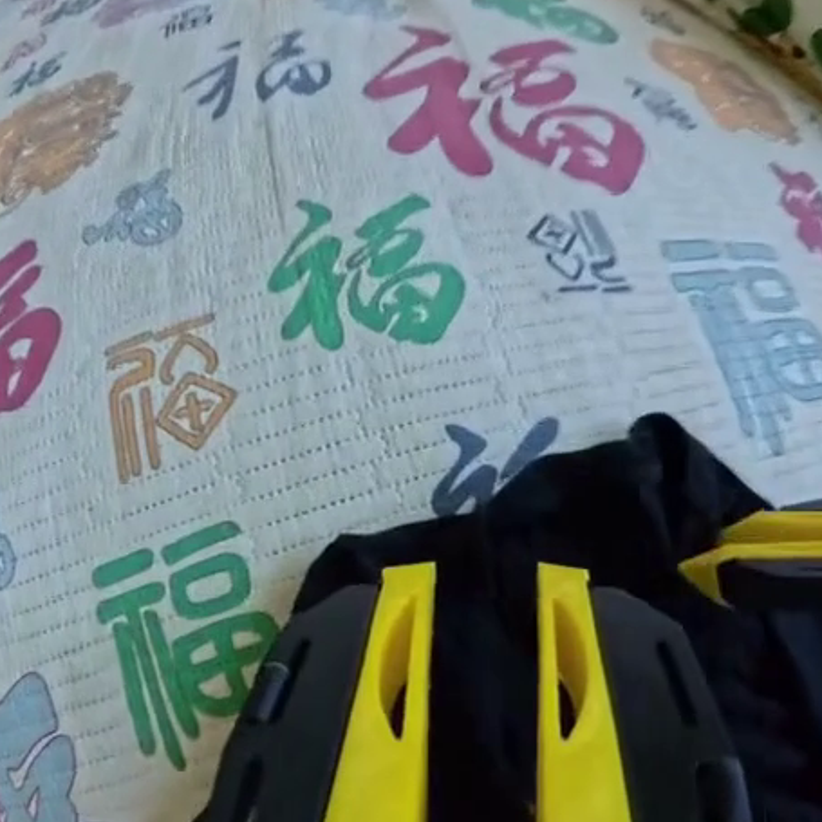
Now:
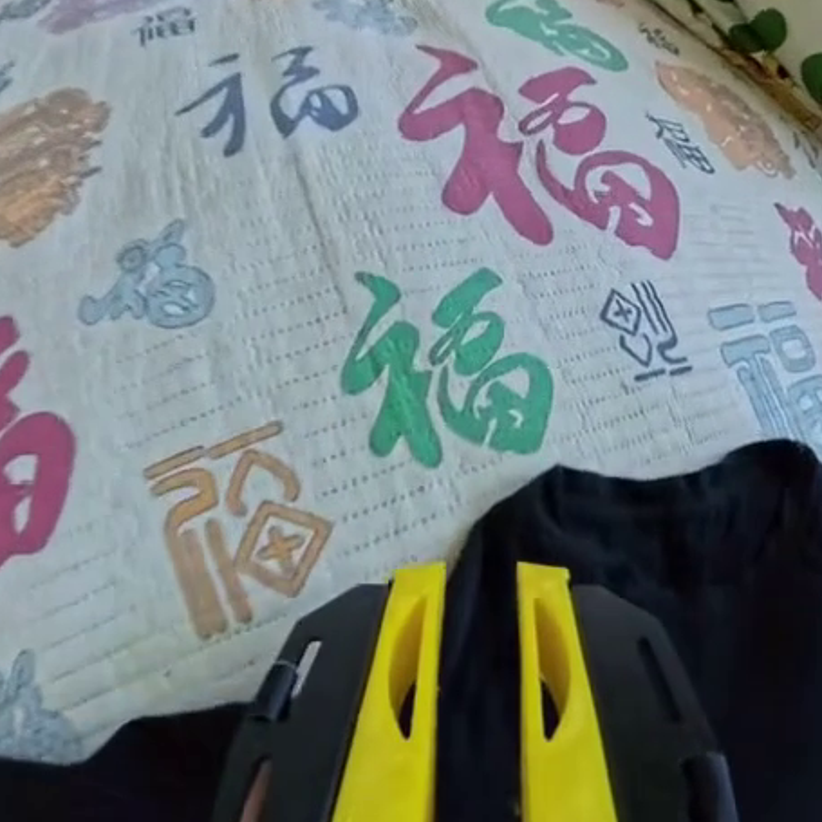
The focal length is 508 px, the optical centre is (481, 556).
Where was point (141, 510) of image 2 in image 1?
[97, 379]
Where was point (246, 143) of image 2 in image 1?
[230, 108]
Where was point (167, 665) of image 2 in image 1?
[91, 503]
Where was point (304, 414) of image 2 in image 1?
[233, 307]
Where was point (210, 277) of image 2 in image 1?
[181, 208]
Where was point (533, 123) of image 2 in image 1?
[495, 83]
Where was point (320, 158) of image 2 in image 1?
[288, 116]
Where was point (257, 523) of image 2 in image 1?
[179, 389]
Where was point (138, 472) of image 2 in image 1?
[100, 351]
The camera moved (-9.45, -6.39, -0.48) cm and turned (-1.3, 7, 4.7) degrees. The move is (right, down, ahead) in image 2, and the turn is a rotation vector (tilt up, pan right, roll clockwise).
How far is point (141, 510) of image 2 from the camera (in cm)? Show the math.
Match in image 1: (97, 379)
Lens distortion: too large to triangulate
Estimated depth ≈ 20.1 cm
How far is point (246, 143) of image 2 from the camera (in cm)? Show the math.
Match in image 1: (230, 108)
Lens distortion: too large to triangulate
Estimated depth ≈ 22.8 cm
